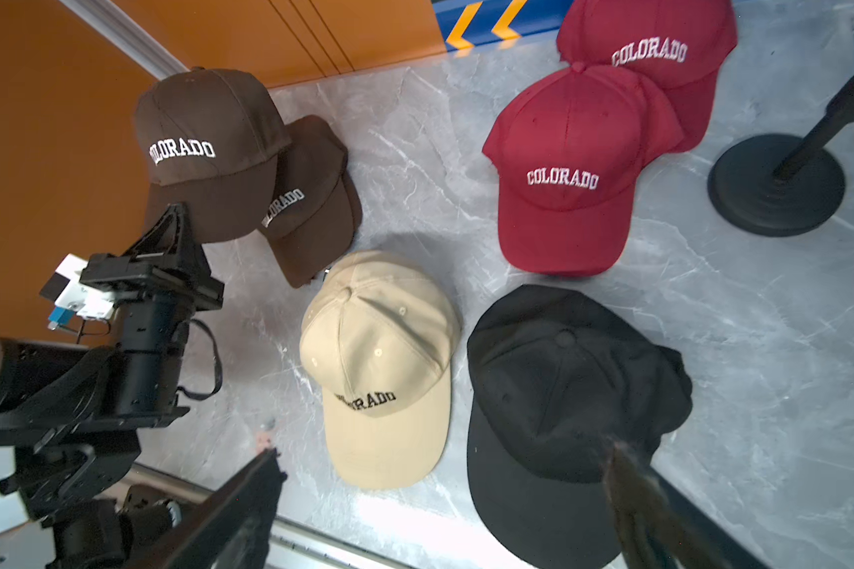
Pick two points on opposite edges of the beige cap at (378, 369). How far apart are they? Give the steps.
Physical size ≈ 17.6 cm
Edge pixels: (302, 360), (450, 379)
Size in pixels = √((450 − 302)² + (379 − 360)²) = 149 px
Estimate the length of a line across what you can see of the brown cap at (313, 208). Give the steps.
Physical size ≈ 25.2 cm
Edge pixels: (293, 287), (334, 133)
Size in pixels = √((334 − 293)² + (287 − 133)²) = 159 px
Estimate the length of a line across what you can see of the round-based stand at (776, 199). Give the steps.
Physical size ≈ 11.3 cm
Edge pixels: (776, 134), (776, 236)
Size in pixels = 236 − 134 = 102 px
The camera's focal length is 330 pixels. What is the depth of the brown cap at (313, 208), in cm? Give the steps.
Distance = focal length × physical size / size in pixels = 330 × 25.2 / 159 = 52.3 cm
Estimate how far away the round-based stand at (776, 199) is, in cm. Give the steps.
Distance = focal length × physical size / size in pixels = 330 × 11.3 / 102 = 36.6 cm
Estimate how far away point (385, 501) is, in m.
0.406
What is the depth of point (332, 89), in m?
0.675
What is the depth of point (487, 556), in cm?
35.5
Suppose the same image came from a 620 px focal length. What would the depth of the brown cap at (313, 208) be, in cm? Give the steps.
Distance = focal length × physical size / size in pixels = 620 × 25.2 / 159 = 98.3 cm
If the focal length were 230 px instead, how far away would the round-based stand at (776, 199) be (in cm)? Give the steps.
Distance = focal length × physical size / size in pixels = 230 × 11.3 / 102 = 25.5 cm
